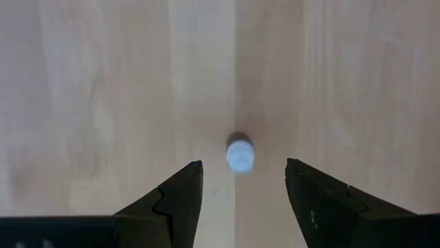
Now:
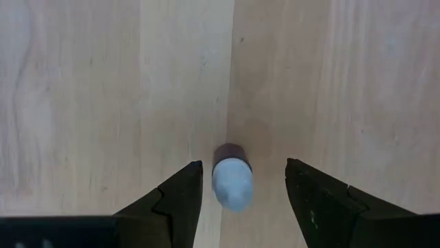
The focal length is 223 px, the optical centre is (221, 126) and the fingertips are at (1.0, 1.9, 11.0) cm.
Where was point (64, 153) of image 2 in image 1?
[120, 146]
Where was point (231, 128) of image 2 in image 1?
[238, 121]
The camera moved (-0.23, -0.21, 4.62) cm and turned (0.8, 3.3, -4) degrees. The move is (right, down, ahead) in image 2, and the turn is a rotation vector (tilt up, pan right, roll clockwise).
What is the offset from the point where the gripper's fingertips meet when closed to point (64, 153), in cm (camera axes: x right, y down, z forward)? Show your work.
In image 1: (120, 146)
Lens distortion: small
With the camera's turn undone = (120, 146) rotated by (-0.8, -3.3, 4) degrees = (103, 142)
Shift in x = 103 - 64 = 39 px
Pixels from centre = 103 - 221 = -118 px
Depth = (focal length * move right - pixels from centre * move ahead) / shift = (223 * (-0.23) - (-118) * 4.62) / 39 = (-51.29 - (-545.16)) / 39 = 493.87 / 39 = 12.7 cm
Right of the camera ~ -9.1 cm
Down from the camera ~ 1.6 cm
From the fingertips = (right, down, depth) - fingertips = (-9.1, 1.6, 12.7) - (1.0, 1.9, 11.0) = (-10.1, -0.3, 1.7) cm
Would closing now pinch that exact spot? no
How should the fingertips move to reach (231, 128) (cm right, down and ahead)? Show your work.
In image 1: (238, 121)
Lens distortion: small
With the camera's turn undone = (238, 121) rotated by (-0.8, -3.3, 4) degrees = (225, 125)
Shift in x = 225 - 231 = -6 px, too small to triangulate
Depth by eye ~ 11.7 cm
Right of the camera = (x - centre x) * depth / focal length = (231 - 221) * 11.7 / 223 = 0.5 cm
Down from the camera = (y - centre y) * depth / focal length = (128 - 126) * 11.7 / 223 = 0.1 cm
From the fingertips = (right, down, depth) - fingertips = (0.5, 0.1, 11.7) - (1.0, 1.9, 11.0) = (-0.5, -1.8, 0.7) cm
Would closing now pinch that exact spot? maybe
